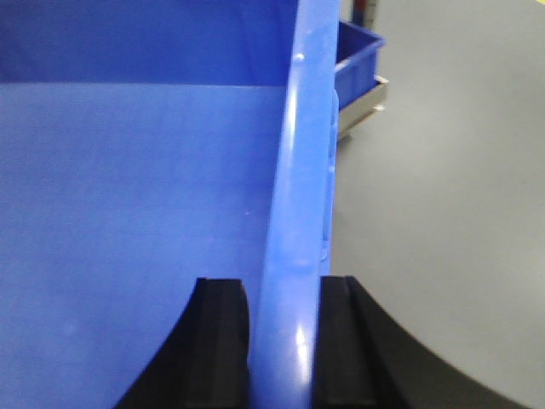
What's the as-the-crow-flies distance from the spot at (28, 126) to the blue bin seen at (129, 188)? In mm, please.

134 millimeters

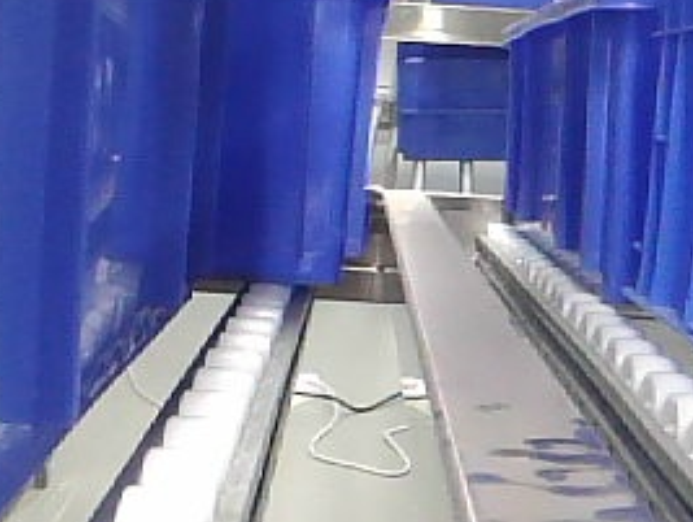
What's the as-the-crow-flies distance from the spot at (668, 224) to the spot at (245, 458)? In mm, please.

251 millimeters

